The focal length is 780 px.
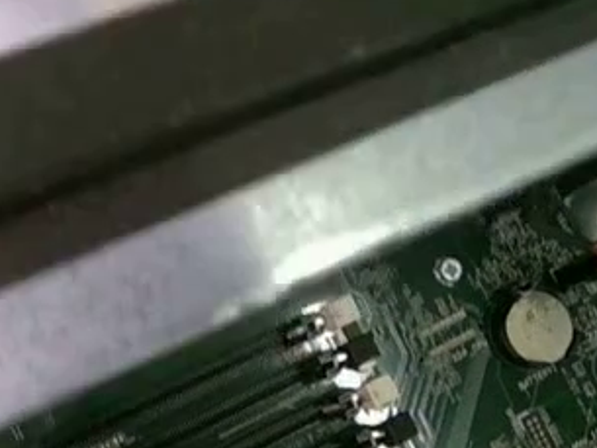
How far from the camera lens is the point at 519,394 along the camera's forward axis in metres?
0.213

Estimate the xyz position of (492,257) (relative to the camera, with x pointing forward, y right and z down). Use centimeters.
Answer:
(22.1, 5.3, 0.9)

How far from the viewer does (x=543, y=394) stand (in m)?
0.215

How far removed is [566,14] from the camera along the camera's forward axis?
2.12 inches

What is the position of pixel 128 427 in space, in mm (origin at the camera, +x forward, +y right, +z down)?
(178, -40, 48)

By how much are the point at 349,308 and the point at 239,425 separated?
3.9cm

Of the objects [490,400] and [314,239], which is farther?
[490,400]

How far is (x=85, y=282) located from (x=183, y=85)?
0.49 inches

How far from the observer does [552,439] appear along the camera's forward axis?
213 mm

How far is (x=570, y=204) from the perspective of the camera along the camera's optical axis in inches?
9.94

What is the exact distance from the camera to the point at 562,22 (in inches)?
2.11

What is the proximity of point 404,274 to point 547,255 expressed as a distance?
0.044 m

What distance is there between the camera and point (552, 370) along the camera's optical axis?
0.218m

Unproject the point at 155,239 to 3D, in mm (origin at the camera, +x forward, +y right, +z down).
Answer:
(42, -8, 1)

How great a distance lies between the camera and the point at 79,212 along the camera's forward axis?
1.62 inches

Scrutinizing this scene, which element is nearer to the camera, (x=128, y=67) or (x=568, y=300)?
(x=128, y=67)

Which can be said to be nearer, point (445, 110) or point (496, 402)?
point (445, 110)

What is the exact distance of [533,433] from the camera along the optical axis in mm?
211

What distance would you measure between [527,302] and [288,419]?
0.073m

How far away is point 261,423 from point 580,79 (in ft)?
0.487
